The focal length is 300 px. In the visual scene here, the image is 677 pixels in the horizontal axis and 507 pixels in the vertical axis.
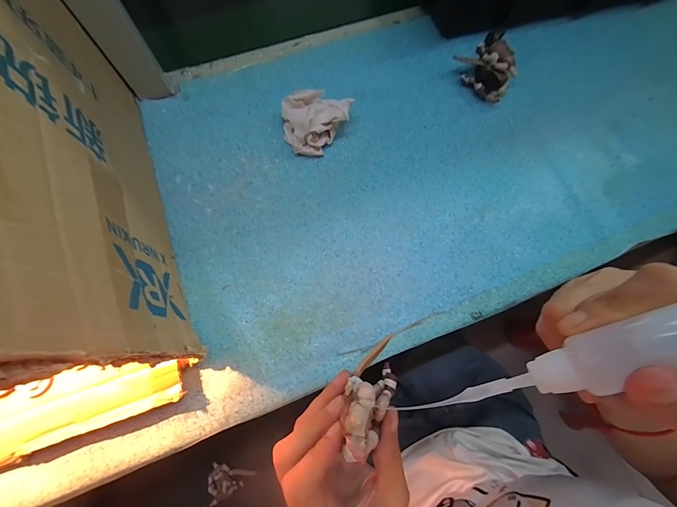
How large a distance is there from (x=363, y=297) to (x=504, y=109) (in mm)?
313

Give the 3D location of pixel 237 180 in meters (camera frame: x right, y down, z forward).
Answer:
(-0.119, -0.087, 0.352)

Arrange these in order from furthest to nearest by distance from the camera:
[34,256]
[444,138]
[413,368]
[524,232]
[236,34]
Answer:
[236,34] → [413,368] → [444,138] → [524,232] → [34,256]

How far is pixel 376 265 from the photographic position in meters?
0.327

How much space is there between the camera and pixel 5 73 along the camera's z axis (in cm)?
16.8

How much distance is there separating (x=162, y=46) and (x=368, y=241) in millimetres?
720

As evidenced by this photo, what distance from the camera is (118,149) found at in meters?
0.272

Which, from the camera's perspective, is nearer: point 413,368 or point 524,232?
point 524,232

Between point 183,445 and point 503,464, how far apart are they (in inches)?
14.17

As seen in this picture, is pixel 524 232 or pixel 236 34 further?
pixel 236 34

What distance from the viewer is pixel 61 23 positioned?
248 mm

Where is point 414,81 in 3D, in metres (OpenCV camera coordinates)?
(0.103, -0.235, 0.406)

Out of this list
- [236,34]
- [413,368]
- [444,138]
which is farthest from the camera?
[236,34]

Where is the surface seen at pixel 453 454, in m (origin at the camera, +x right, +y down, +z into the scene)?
(0.147, 0.256, 0.378)

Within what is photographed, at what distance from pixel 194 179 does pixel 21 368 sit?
0.278 m

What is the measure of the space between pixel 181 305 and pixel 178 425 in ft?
0.360

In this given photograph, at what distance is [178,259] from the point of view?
321 millimetres

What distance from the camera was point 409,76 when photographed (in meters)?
0.408

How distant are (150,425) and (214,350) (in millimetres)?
84

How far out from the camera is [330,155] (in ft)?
1.198

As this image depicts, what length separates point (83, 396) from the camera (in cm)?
27.2

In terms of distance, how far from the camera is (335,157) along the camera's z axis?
365 mm

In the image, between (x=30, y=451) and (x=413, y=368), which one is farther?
(x=413, y=368)
